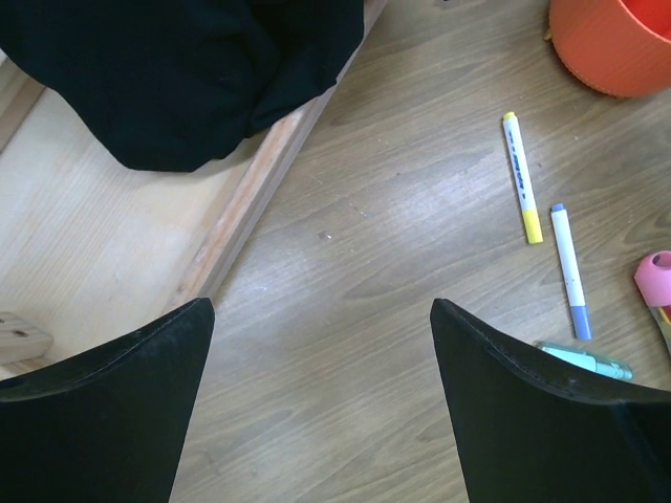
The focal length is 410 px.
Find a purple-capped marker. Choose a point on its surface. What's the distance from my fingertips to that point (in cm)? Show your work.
Where the fingertips would meet: pixel (320, 308), depth ≈ 14.9 cm
Purple-capped marker: pixel (560, 215), depth ≈ 36.6 cm
Ahead = object depth - fingertip depth = 36.6 - 14.9 = 21.7 cm
Right of the fingertips ≈ 20.6 cm
Down from the fingertips ≈ -5.6 cm
Total distance = √(ahead² + right² + down²) = √(21.7² + 20.6² + (-5.6)²) = 30.4 cm
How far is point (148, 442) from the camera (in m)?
0.100
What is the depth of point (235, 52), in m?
0.269
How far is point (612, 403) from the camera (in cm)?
5.3
